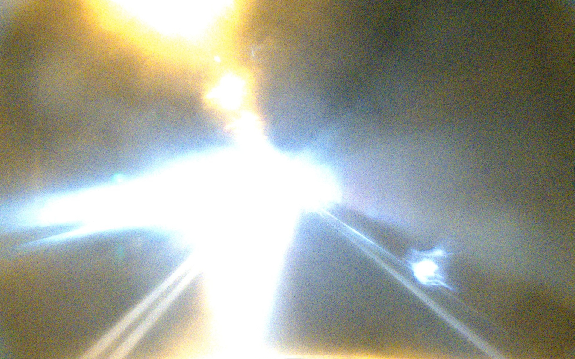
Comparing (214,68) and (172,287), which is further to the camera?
(214,68)

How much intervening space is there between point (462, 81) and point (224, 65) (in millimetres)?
8038

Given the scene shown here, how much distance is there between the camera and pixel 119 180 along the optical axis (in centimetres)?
2136

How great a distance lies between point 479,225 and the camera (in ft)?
28.9

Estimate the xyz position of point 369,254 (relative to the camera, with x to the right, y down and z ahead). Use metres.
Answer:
(1.66, 1.58, 10.34)

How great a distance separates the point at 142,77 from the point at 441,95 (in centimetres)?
1035

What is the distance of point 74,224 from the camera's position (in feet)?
50.7

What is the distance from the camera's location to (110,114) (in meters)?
18.6

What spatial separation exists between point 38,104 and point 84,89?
2.62 metres

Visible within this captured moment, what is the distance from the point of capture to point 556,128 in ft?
21.1

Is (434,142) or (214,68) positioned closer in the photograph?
(434,142)

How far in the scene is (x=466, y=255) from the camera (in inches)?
355

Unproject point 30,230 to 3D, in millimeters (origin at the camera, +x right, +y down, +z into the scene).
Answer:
(-6869, 1354, 12716)

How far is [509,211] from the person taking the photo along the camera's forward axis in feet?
25.1

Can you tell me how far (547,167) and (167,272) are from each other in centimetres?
572

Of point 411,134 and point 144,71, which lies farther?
point 144,71

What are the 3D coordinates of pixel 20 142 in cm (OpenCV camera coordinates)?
(-710, -85, 1264)

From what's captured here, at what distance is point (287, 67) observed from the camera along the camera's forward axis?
16089 mm

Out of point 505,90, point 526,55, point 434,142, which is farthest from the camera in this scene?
point 434,142

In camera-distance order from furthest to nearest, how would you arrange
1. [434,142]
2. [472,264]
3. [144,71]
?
[144,71] > [434,142] > [472,264]

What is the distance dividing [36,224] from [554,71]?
12.6m

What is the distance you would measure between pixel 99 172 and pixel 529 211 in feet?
51.2

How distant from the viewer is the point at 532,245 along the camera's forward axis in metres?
6.85
